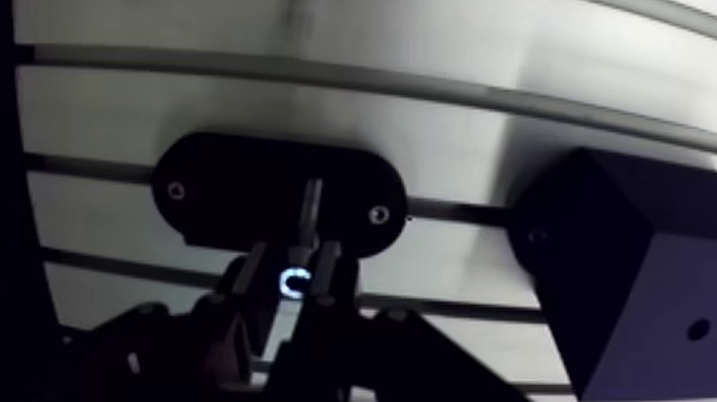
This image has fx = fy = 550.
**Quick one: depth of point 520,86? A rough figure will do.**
~0.20 m

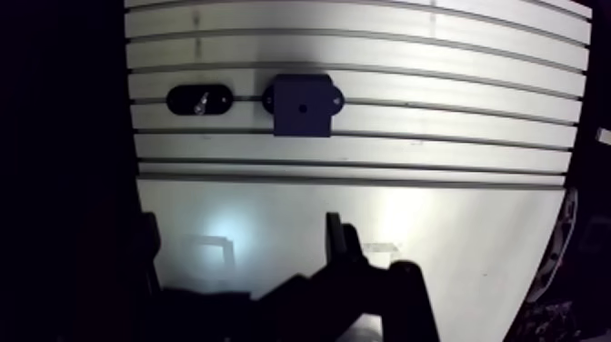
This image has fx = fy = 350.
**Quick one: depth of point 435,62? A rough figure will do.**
~0.47 m

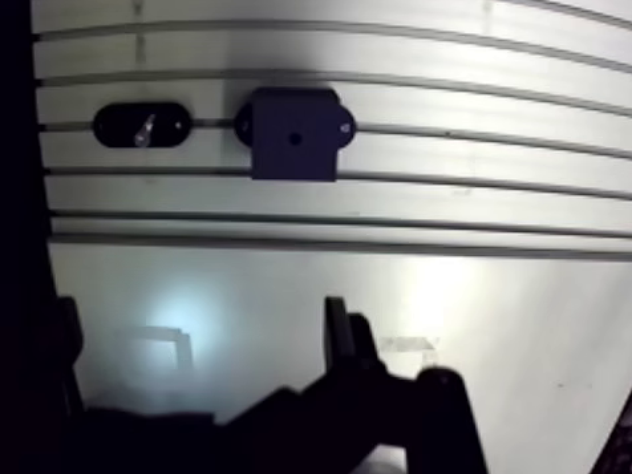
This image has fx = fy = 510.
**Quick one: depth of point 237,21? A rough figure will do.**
~0.46 m

